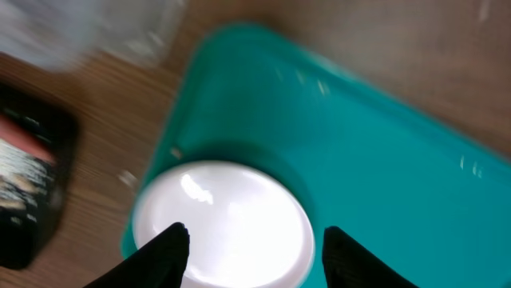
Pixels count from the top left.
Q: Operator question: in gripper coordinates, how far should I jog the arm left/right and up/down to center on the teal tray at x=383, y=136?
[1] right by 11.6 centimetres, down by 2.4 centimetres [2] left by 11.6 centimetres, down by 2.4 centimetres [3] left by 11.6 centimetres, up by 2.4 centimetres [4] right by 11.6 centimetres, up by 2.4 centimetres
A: 1
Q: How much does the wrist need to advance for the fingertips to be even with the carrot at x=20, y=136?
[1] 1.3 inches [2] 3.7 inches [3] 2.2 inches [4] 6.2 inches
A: 4
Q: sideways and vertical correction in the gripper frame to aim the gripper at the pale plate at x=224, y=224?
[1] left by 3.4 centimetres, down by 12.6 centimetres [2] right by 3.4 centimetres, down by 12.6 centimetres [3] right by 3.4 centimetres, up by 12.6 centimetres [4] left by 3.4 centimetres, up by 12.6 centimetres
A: 1
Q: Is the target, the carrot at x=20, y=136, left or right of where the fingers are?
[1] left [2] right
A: 1
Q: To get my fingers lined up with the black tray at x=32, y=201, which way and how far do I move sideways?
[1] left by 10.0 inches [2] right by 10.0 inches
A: 1
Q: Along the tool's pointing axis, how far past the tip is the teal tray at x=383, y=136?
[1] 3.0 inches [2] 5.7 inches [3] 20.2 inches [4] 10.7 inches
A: 2
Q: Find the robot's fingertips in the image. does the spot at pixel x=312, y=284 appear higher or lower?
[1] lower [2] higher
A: 1
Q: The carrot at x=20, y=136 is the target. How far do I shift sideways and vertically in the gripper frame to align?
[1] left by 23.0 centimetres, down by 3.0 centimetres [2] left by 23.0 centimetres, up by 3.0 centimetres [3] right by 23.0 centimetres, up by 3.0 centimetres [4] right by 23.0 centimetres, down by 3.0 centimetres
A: 1
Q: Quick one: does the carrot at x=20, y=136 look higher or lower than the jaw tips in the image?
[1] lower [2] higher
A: 2
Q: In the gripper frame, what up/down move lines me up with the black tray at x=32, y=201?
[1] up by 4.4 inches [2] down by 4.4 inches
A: 2
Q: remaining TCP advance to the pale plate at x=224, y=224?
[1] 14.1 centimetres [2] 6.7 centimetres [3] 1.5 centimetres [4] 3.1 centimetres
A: 1
